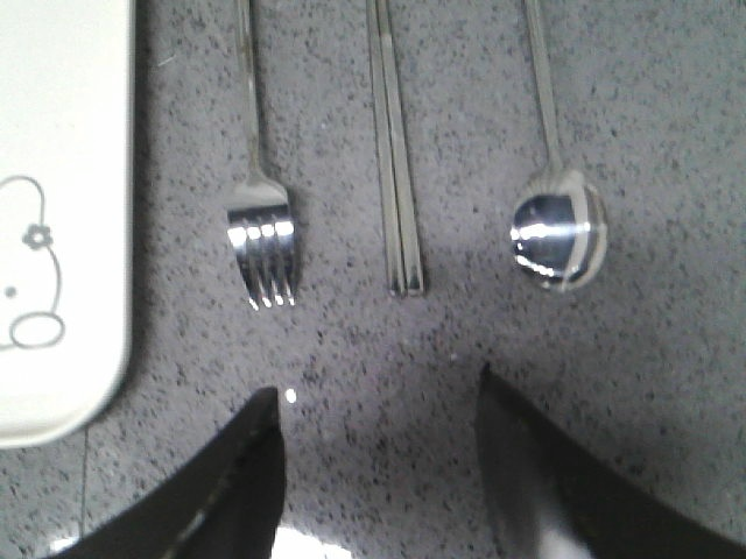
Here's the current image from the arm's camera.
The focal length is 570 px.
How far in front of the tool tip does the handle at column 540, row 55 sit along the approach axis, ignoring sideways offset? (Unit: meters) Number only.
0.169
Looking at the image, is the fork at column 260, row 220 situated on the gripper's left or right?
left
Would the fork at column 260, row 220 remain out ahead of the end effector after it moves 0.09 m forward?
yes
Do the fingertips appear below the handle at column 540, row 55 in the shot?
yes
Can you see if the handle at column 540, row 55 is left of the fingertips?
no
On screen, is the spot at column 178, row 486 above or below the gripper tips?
below
